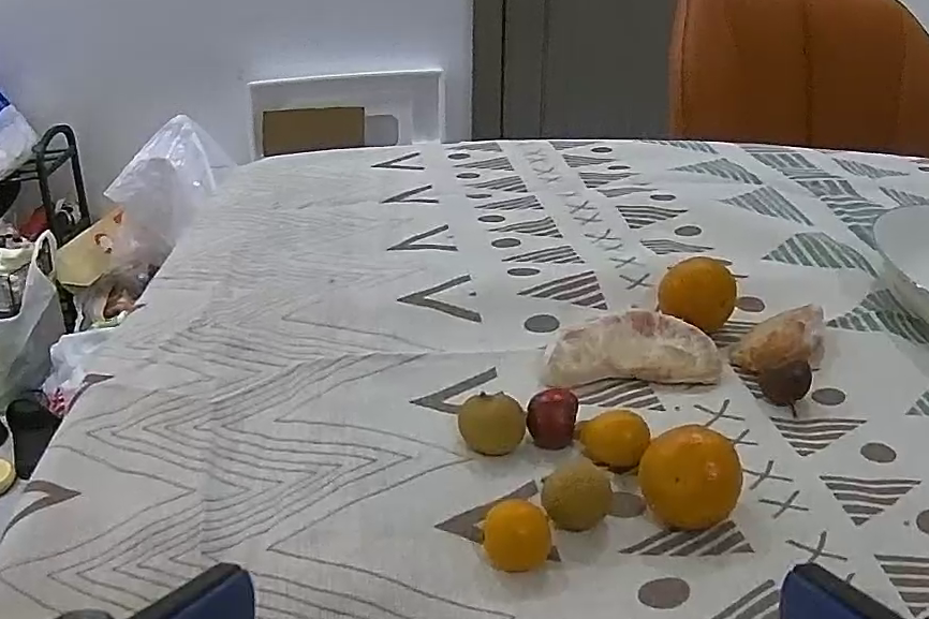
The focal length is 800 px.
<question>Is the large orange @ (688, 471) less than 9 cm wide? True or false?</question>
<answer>true</answer>
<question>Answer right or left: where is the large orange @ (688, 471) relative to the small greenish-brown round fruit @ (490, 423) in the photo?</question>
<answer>right</answer>
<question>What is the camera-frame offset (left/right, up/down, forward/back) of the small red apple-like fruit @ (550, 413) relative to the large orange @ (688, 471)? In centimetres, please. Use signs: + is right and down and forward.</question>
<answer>[-5.0, -2.0, +4.4]</answer>
